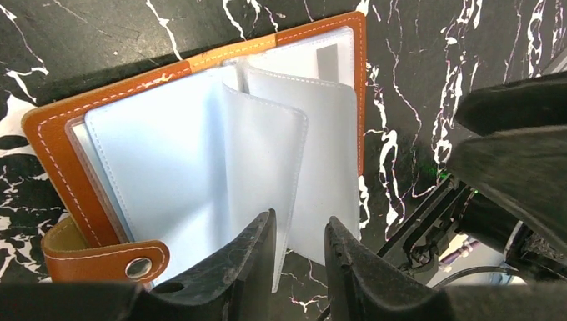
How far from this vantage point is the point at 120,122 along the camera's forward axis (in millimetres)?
127

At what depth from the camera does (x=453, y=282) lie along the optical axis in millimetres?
461

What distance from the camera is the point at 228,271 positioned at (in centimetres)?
8.5

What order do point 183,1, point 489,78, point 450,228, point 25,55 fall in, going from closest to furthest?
point 25,55 < point 183,1 < point 489,78 < point 450,228

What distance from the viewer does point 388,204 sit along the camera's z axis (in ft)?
0.946

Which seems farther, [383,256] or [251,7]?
[383,256]

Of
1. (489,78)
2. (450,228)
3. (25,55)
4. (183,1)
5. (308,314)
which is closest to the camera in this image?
(25,55)

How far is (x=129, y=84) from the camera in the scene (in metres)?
0.127

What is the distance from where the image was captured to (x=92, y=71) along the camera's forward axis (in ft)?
0.418

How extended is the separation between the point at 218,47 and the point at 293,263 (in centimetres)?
15.0

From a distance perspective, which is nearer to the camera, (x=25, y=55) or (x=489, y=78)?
(x=25, y=55)

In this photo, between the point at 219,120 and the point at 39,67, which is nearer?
the point at 39,67

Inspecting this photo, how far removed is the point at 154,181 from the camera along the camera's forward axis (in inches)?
5.60

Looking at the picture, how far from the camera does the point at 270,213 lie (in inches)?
5.77

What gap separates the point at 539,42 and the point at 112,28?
40.3cm

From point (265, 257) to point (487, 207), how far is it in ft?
1.061

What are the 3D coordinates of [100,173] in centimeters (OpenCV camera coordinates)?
(-6.3, 0.5, 12.8)

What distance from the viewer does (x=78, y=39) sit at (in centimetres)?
12.2

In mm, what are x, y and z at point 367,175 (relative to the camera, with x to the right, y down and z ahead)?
(60, 11, 254)

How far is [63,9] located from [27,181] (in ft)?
0.192

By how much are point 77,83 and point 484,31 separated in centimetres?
28.7

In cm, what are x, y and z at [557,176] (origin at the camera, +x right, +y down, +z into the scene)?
(7.8, 0.4, 9.7)

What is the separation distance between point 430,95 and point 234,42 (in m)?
0.173
